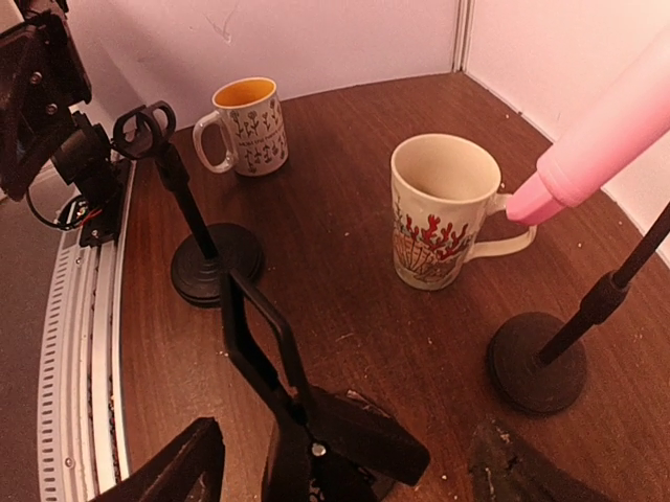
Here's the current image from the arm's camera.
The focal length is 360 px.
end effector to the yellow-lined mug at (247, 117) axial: 0.382 metres
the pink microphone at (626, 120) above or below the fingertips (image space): above
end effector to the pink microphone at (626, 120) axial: 0.060 metres
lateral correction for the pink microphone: right: 0.119 metres
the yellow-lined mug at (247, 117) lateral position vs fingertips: left: 0.119 metres
